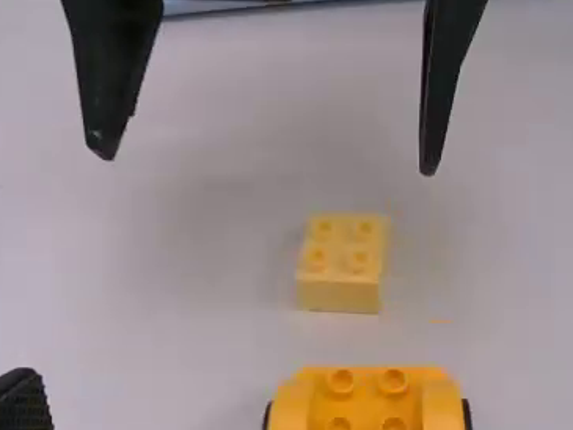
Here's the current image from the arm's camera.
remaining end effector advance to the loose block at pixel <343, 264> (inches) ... 5
